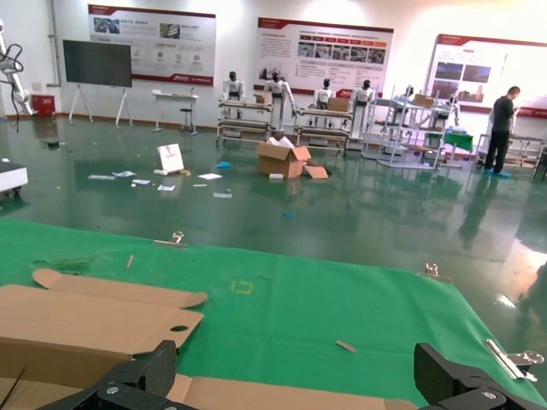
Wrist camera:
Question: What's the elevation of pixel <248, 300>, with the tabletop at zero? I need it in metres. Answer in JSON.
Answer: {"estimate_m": 0.000}

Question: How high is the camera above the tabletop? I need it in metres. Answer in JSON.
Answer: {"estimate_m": 0.353}

